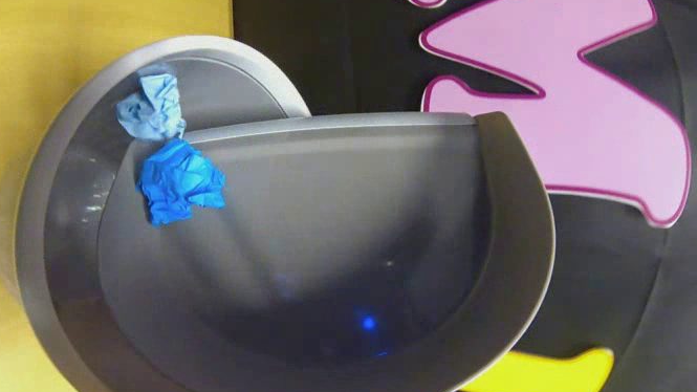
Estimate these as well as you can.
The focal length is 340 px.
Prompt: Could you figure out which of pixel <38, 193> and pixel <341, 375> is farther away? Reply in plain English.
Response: Pixel <341, 375> sits farther back.

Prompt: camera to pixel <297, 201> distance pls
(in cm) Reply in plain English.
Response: Approximately 16.9 centimetres.

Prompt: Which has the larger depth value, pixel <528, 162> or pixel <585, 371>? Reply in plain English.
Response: That's pixel <585, 371>.

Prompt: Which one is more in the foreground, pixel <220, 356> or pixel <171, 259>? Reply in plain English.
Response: That's pixel <220, 356>.

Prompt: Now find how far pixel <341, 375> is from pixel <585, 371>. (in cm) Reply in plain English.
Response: Roughly 33.3 centimetres in a straight line.

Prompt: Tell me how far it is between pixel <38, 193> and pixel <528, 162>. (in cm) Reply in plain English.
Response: Straight line: 21.7 centimetres.

